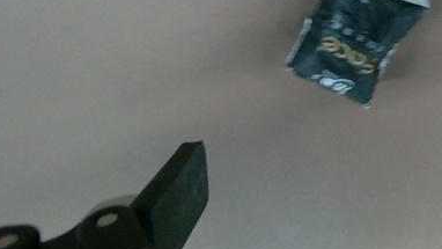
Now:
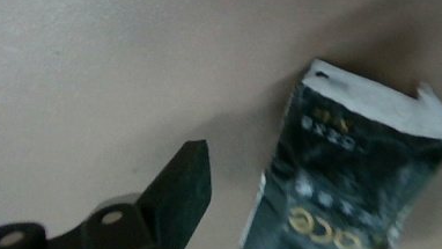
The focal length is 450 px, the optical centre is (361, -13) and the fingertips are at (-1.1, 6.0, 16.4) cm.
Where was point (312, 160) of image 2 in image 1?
[343, 8]
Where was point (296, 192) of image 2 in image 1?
[330, 27]
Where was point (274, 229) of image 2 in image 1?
[314, 50]
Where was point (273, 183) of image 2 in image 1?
[316, 22]
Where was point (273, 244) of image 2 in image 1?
[313, 58]
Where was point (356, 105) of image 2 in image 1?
out of view
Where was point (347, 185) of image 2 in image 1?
[363, 24]
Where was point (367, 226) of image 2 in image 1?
[371, 49]
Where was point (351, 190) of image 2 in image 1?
[364, 27]
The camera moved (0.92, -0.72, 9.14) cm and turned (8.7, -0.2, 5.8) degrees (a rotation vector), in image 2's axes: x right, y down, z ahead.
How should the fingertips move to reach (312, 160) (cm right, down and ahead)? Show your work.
In image 1: (343, 8)
Lens distortion: small
With the camera's turn undone = (343, 8) rotated by (-8.7, 0.2, -5.8) degrees = (350, 79)
Shift in y = 79 - 160 = -81 px
Pixels from centre = 79 - (-13) = 92 px
Depth = (focal length * move down - pixels from centre * move ahead) / shift = (450 * (-0.72) - 92 * 9.14) / (-81) = (-324 - 840.88) / (-81) = -1164.88 / (-81) = 14.4 cm
Right of the camera = (x - centre x) * depth / focal length = (312 - 361) * 14.4 / 450 = -1.6 cm
Down from the camera = (y - centre y) * depth / focal length = (160 - (-13)) * 14.4 / 450 = 5.5 cm
Offset = (right, down, depth) - fingertips = (-1.6, 5.5, 14.4) - (-1.1, 6.0, 16.4) = (-0.5, -0.5, -2.0) cm
Is that point where the fingertips would close? yes
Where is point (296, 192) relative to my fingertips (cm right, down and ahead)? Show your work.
In image 1: (330, 27)
Lens distortion: small
With the camera's turn undone = (330, 27) rotated by (-8.7, 0.2, -5.8) degrees = (339, 100)
Shift in y = 100 - 192 = -92 px
Pixels from centre = 100 - (-13) = 113 px
Depth = (focal length * move down - pixels from centre * move ahead) / shift = (450 * (-0.72) - 113 * 9.14) / (-92) = (-324 - 1032.82) / (-92) = -1356.82 / (-92) = 14.7 cm
Right of the camera = (x - centre x) * depth / focal length = (296 - 361) * 14.7 / 450 = -2.1 cm
Down from the camera = (y - centre y) * depth / focal length = (192 - (-13)) * 14.7 / 450 = 6.7 cm
Offset = (right, down, depth) - fingertips = (-2.1, 6.7, 14.7) - (-1.1, 6.0, 16.4) = (-1.0, 0.7, -1.7) cm
Is that point where the fingertips would close? yes
